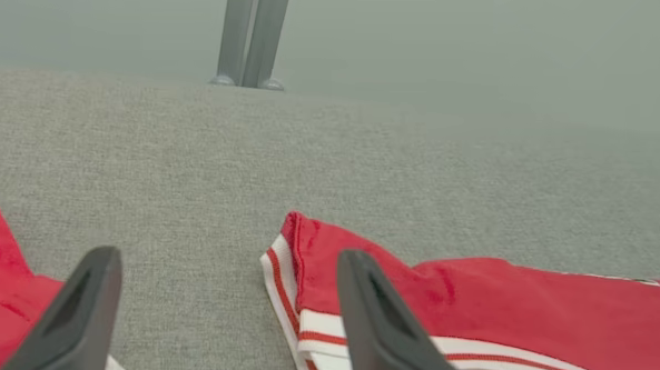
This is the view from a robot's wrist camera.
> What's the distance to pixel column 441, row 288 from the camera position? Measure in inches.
It's about 9.9 in away.
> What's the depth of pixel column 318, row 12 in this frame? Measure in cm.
Depth: 73.6 cm.
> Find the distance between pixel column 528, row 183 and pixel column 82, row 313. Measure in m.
0.361 m
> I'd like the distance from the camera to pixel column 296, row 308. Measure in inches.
8.9 in.
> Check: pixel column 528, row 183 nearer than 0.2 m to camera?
no
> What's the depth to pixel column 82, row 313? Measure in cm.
Depth: 8.0 cm.
